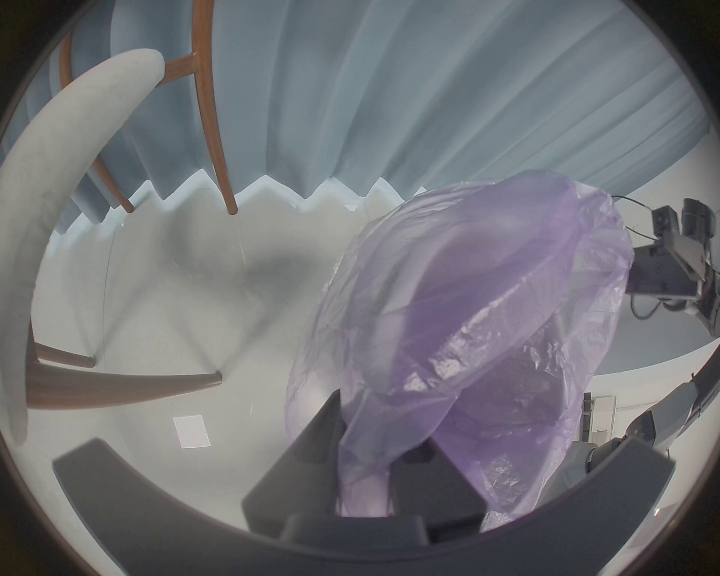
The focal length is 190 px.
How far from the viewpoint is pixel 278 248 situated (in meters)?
0.48

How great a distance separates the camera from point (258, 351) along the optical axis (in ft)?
1.29

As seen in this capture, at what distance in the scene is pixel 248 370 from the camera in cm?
37.3

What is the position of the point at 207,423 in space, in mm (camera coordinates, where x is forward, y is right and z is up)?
(299, -333, -295)

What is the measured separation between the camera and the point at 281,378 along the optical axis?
0.40m

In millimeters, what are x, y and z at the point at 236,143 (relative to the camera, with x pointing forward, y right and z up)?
(315, -269, 317)

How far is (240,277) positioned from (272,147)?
34.2cm

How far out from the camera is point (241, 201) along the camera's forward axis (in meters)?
0.47

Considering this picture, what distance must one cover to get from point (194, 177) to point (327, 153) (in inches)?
15.97

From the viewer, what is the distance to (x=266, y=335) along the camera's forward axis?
0.41m

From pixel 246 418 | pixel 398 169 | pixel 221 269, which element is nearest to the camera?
pixel 246 418

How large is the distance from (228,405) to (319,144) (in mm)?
602

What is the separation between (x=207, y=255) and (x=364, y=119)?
514mm

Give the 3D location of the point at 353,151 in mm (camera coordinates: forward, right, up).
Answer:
(470, -17, 381)

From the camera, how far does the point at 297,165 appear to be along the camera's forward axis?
1.375 ft

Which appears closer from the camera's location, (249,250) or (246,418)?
(246,418)

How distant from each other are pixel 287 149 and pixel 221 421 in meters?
0.65

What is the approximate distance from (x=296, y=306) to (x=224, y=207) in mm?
350

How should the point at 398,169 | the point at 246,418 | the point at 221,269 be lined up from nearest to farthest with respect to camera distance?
the point at 246,418 < the point at 221,269 < the point at 398,169

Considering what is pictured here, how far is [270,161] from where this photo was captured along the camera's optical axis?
44.3 centimetres

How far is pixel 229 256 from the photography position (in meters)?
0.42

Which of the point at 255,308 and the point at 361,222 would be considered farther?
the point at 361,222
